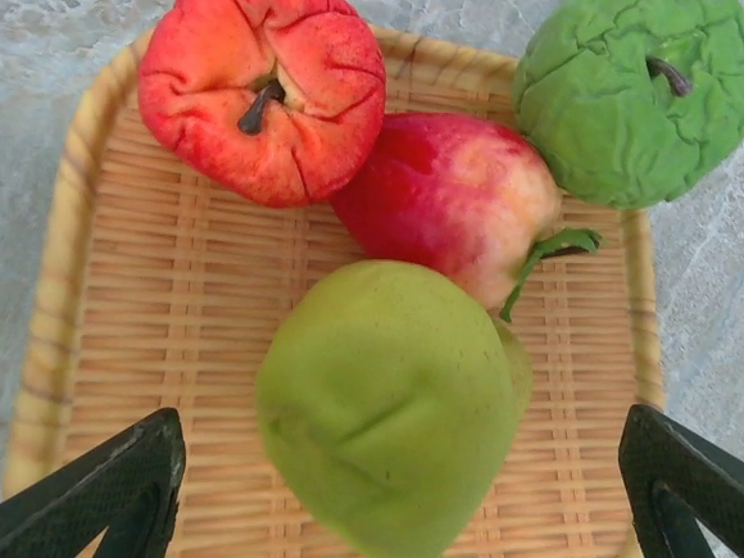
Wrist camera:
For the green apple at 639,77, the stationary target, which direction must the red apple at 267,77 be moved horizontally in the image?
right
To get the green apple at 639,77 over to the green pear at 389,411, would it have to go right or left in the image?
left
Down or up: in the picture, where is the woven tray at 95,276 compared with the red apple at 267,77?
down
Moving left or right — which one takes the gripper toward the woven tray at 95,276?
left
